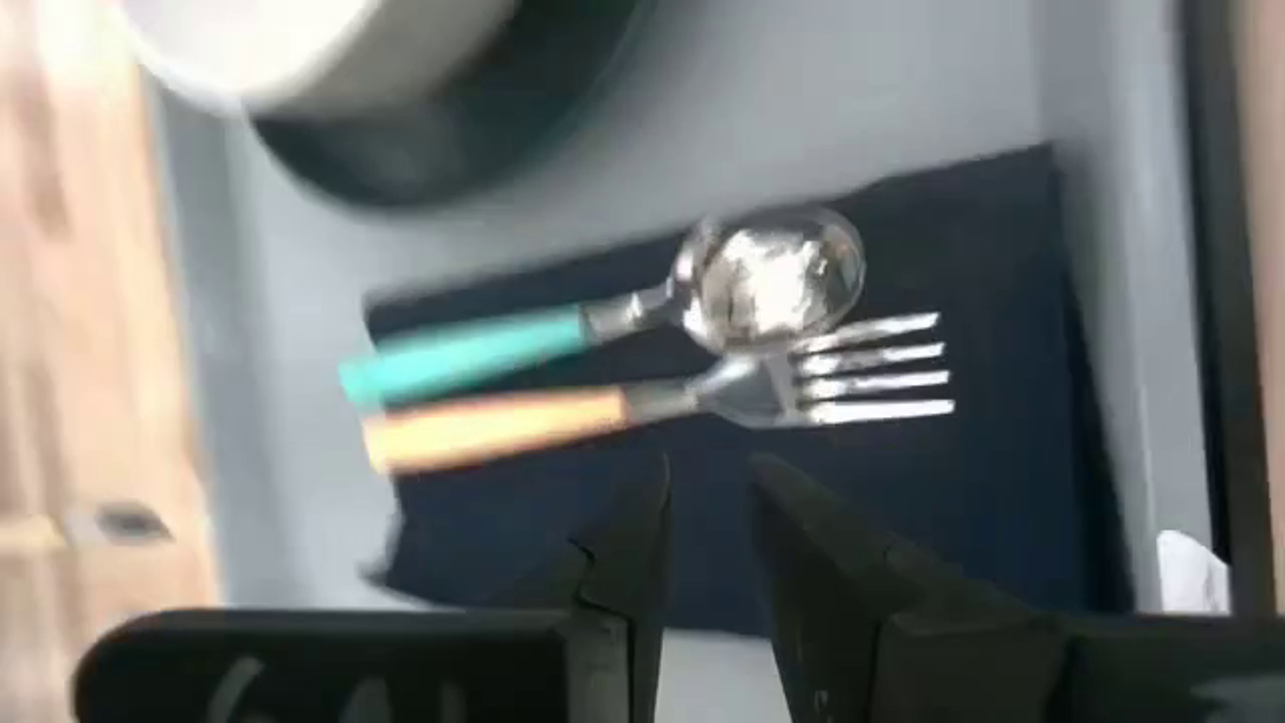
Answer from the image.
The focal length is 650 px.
Set the gripper width for the cream handle near (470, 430): how wide is it? Use m.
Answer: 0.019 meters
width check, the green handle near (434, 362) vs 0.0091 meters: is it wider
Answer: yes
What is the distance between the camera and the cream handle near (470, 430)? Use m.
Answer: 0.214 meters
